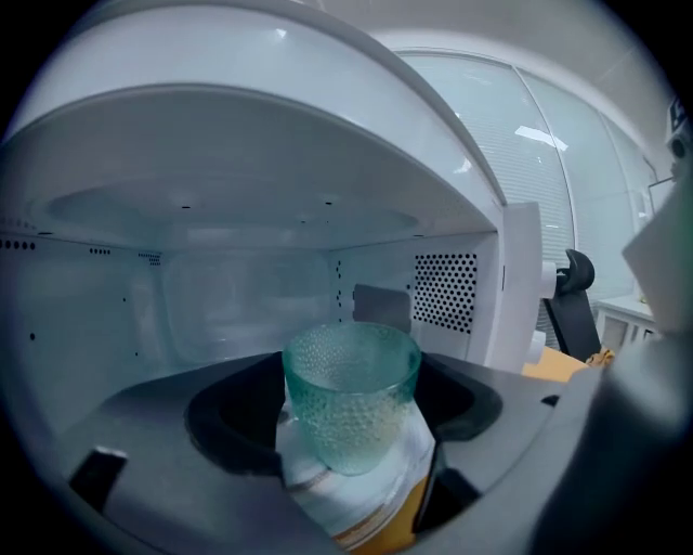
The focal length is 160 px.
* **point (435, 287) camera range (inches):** 5.3
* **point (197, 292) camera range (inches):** 7.8
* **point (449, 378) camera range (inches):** 2.4
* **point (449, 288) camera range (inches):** 4.9
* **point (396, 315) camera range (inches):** 6.9
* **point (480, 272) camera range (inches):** 3.9
